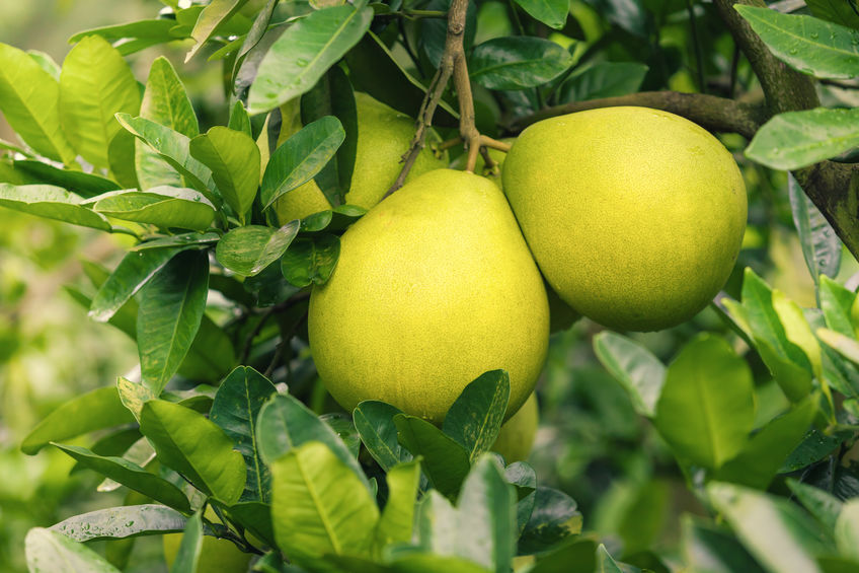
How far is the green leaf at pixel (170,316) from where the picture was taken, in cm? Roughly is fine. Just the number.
72
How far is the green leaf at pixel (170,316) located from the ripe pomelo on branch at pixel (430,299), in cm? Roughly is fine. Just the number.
17
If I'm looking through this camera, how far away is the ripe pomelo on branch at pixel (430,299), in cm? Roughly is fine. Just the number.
67
